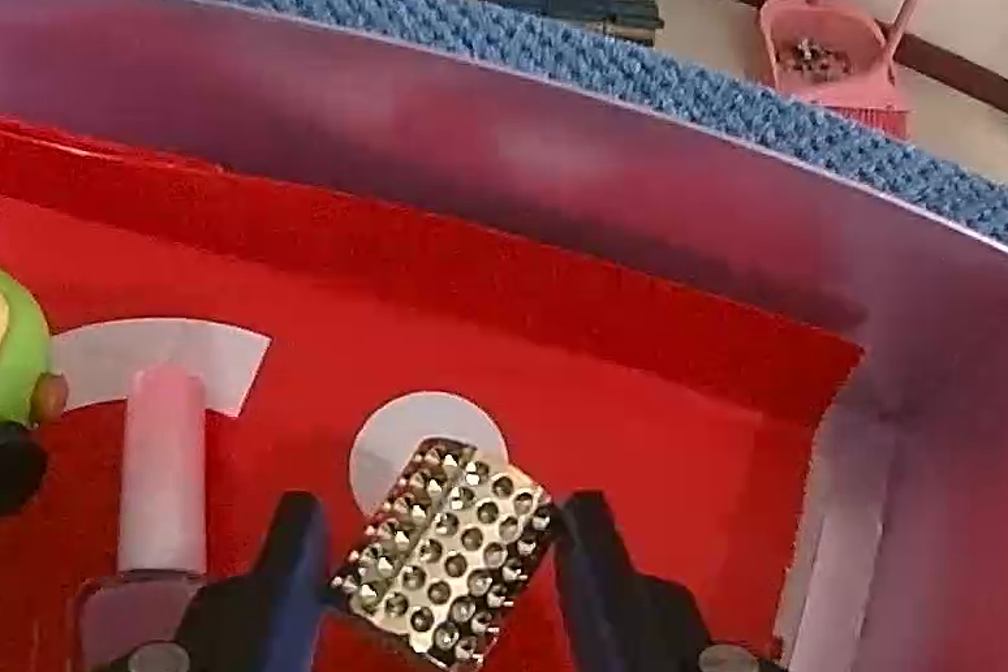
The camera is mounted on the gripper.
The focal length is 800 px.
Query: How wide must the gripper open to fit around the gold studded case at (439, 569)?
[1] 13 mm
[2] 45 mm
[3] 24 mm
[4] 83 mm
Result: 3
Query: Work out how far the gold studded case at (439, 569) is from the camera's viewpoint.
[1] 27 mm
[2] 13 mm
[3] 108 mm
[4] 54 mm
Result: 3
